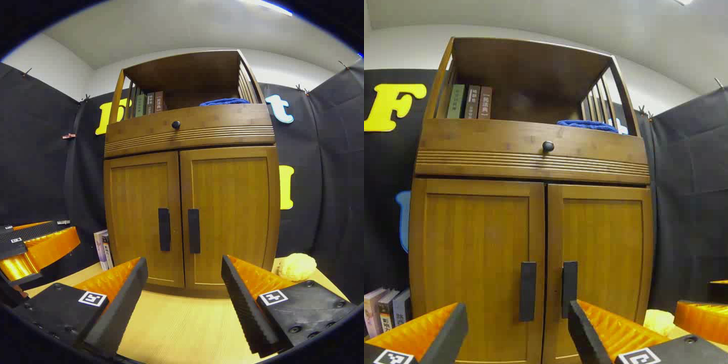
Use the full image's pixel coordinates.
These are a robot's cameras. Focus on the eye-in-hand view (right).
the spot at (470, 269) camera depth: 41.0 cm
proximity winner the spot at (676, 60) vs the wooden shoe cabinet at (532, 235): the wooden shoe cabinet at (532, 235)
the wooden shoe cabinet at (532, 235) to the round black knob at (547, 147) dist: 21.8 cm
the spot at (653, 50) range from camera: 193.2 cm
